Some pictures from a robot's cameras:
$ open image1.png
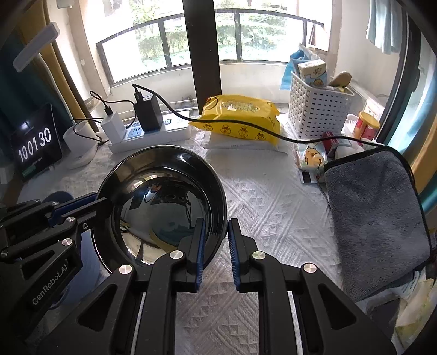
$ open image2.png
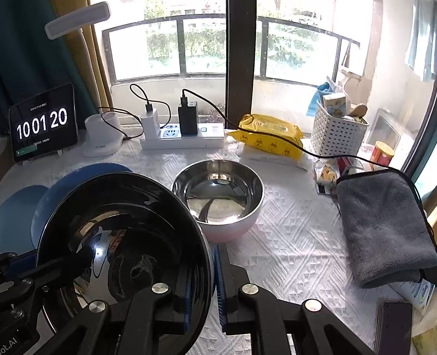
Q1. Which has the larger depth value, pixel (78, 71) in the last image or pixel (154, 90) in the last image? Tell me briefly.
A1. That would be pixel (154, 90) in the last image.

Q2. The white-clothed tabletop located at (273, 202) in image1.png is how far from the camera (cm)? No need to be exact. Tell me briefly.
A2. Around 22 cm.

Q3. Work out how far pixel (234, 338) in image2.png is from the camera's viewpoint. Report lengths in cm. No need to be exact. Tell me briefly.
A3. Close to 17 cm.

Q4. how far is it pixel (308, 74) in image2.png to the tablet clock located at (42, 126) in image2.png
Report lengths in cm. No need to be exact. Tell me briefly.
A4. About 211 cm.

